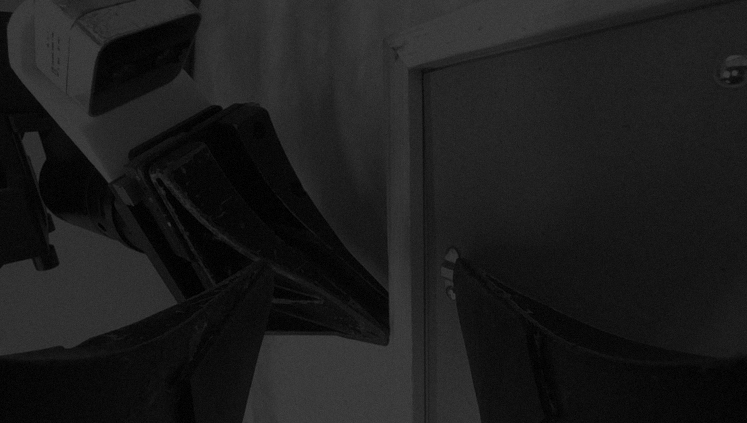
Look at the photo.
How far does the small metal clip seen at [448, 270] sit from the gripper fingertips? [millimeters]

35 mm

